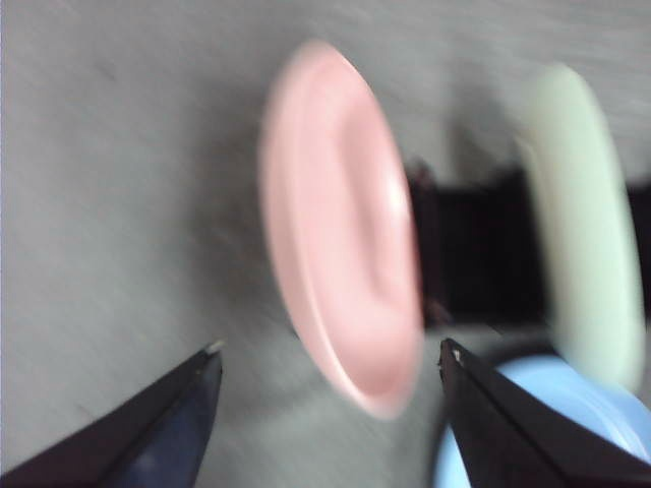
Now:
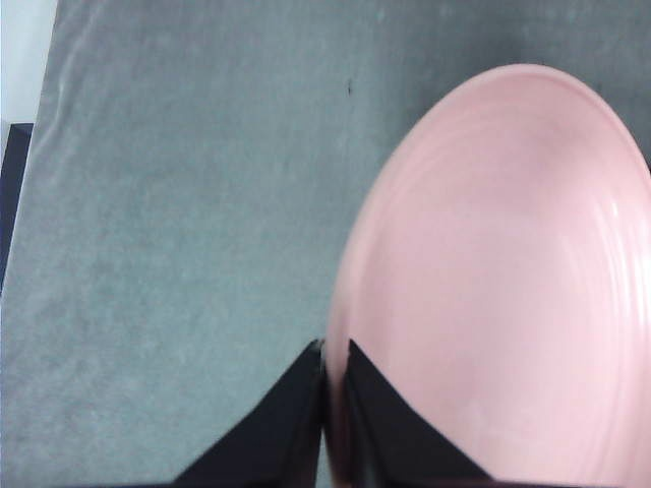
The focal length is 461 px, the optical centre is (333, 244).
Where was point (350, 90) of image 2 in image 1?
[108, 71]
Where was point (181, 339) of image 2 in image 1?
out of view
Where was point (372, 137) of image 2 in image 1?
[140, 132]
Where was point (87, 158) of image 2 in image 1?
out of view
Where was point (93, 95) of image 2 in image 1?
out of view
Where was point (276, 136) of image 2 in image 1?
out of view
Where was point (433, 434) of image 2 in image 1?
on the gripper
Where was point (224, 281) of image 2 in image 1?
out of view
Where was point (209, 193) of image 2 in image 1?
out of view
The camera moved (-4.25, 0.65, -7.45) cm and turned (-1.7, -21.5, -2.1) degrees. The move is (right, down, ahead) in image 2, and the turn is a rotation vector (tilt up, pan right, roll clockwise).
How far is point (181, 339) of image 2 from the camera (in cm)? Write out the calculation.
In image 1: out of view, so can't triangulate
Depth by eye ≈ 44.1 cm
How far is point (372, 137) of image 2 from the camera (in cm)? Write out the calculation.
In image 1: (140, 132)
Lens distortion: small
Without the rotation = (140, 132) rotated by (1.7, 21.5, 2.1) degrees = (327, 123)
Parallax in x = 327 − 372 = -45 px
Pixels from centre = 327 − 333 = -6 px
Depth = (focal length × move right − pixels from centre × move ahead) / parallax = (461 × (-4.25) − (-6) × (-7.45)) / (-45) = (-1959.25 − 44.7) / (-45) = -2003.95 / (-45) = 44.5 cm
